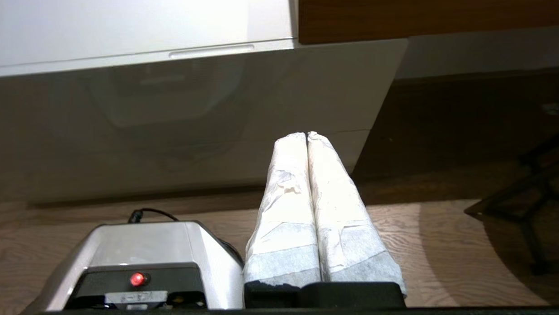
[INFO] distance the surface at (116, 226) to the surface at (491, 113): 116 centimeters
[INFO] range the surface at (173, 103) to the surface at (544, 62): 120 centimeters
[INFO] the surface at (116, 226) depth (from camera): 66 centimeters
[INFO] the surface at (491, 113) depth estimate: 96 centimeters
